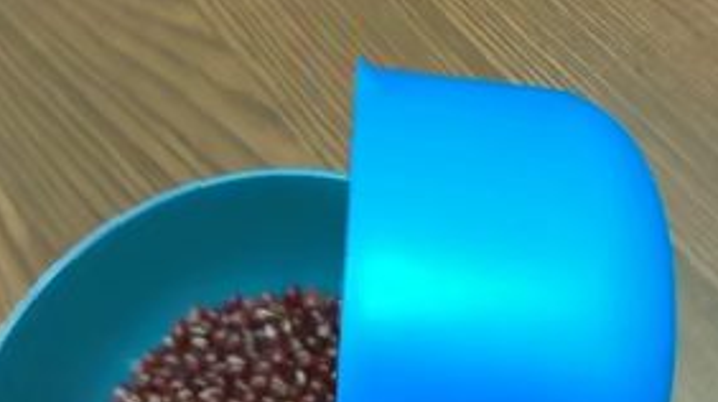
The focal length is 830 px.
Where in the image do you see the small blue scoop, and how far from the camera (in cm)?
(518, 332), 9.7 cm

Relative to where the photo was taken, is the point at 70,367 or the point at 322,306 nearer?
the point at 70,367

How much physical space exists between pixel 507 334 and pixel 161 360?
7.46 inches

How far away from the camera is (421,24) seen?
0.39 m

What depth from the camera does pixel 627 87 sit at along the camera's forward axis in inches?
14.30

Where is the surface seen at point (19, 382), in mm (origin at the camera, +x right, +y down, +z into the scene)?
(-95, 51, 230)

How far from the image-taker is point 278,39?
1.267 feet

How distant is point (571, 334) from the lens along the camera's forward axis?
0.10m

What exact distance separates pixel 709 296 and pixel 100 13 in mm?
301

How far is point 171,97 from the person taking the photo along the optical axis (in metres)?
0.38

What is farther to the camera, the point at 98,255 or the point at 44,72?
the point at 44,72

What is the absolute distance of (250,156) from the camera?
1.182 ft

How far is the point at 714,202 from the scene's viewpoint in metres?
0.34

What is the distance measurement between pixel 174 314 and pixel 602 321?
192 mm

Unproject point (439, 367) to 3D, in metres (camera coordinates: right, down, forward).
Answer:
(0.009, 0.019, 0.096)

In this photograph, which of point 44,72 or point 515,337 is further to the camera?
point 44,72

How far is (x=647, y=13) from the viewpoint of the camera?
1.245 ft

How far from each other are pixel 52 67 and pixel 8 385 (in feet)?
0.67
